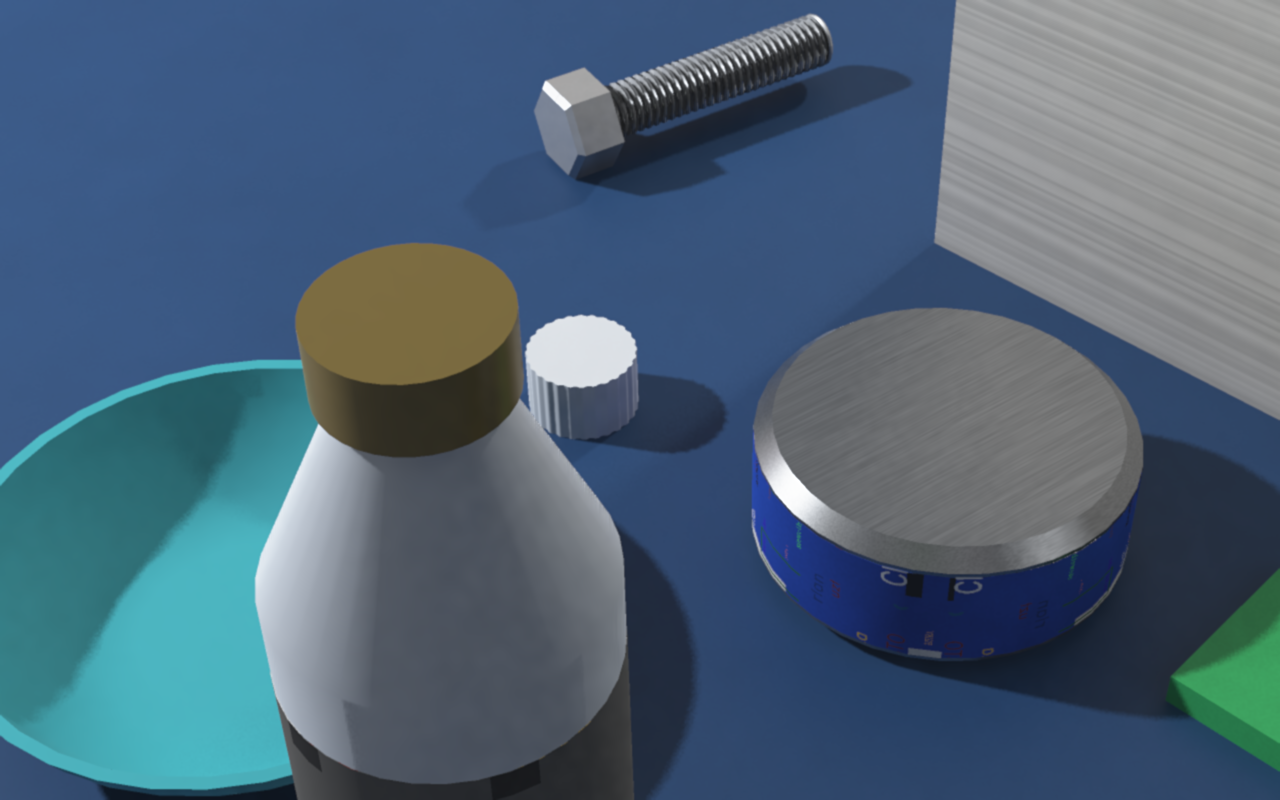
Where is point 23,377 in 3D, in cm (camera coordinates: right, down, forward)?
(-15.6, -0.6, 52.4)

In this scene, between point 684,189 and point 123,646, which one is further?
point 684,189

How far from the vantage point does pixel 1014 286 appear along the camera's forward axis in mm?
542

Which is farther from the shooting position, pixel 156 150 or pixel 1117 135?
pixel 156 150

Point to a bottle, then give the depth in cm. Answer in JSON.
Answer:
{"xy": [439, 556], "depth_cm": 28.5}

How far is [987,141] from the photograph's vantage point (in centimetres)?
52.3

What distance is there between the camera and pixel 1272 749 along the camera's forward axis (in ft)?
1.38

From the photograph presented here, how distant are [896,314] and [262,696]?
167 millimetres

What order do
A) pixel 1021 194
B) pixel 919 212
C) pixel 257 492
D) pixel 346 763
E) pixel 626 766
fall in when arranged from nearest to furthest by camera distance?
pixel 346 763 → pixel 626 766 → pixel 257 492 → pixel 1021 194 → pixel 919 212

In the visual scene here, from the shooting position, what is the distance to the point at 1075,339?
526mm

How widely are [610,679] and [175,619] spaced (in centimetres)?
17.3

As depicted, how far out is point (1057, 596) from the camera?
0.44m

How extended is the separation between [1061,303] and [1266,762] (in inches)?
5.87

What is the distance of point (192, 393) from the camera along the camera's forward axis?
482 mm

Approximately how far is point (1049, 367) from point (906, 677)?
78mm

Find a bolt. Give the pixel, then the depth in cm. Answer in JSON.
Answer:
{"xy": [669, 92], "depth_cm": 58.5}

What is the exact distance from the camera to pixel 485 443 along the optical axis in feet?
0.93

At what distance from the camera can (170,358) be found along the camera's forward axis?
1.733ft

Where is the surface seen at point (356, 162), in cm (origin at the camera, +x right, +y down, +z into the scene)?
(-8.1, -6.8, 59.0)
